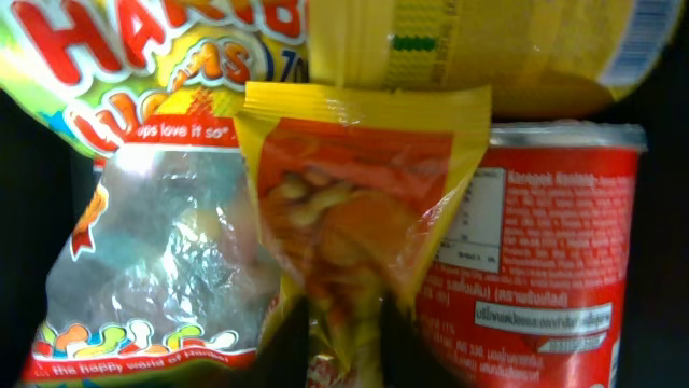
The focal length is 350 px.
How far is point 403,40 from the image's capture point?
0.273ft

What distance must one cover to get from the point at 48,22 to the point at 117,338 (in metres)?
0.092

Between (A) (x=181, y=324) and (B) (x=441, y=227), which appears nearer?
(B) (x=441, y=227)

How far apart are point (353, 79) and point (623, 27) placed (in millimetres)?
67

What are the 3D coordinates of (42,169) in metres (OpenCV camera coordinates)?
(-0.104, -0.008, 0.120)

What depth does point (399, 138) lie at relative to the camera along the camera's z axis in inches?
3.21

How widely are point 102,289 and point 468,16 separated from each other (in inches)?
5.01

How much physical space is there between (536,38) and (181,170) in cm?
10.1

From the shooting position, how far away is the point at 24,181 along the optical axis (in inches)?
4.47

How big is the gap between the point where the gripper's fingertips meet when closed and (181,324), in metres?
0.050

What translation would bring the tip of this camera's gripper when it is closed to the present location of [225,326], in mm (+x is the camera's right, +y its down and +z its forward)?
(-35, 6, 12)

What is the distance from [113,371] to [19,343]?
3.3cm

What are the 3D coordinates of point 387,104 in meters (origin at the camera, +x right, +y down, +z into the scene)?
(0.011, -0.021, 0.081)

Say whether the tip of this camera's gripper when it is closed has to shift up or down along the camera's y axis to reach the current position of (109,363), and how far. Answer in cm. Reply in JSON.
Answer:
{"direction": "down", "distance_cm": 1.8}

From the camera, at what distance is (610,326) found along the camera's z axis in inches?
3.34

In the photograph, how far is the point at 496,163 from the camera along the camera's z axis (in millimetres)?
80

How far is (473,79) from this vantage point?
0.288ft

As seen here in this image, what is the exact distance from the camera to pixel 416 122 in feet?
0.265

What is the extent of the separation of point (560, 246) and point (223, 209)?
89 millimetres

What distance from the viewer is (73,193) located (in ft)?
0.436

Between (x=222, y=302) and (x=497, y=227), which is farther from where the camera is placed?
(x=222, y=302)

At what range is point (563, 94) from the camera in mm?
92

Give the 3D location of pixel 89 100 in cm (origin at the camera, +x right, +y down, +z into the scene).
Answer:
(-7.0, -2.6, 9.7)

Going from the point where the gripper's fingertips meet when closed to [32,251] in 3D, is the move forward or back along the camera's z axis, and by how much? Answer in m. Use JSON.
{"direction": "forward", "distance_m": 0.021}

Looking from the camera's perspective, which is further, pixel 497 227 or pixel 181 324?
pixel 181 324
